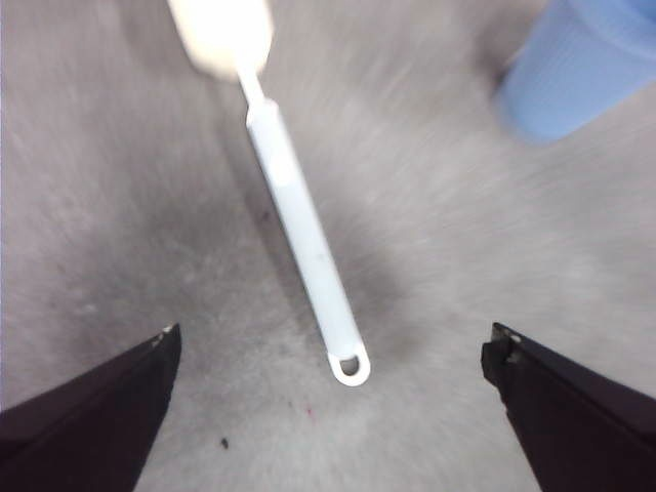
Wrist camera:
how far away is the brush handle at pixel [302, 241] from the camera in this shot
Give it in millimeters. It's 261 millimeters away.
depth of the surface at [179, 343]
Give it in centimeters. It's roughly 13.2 centimeters from the lens.
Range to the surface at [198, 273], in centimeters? I'd estimate 25.6 centimeters.
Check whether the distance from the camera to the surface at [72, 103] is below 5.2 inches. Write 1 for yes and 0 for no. 0
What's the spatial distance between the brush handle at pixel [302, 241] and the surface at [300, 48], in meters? About 0.147 meters.
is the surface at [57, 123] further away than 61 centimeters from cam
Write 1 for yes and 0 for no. 0
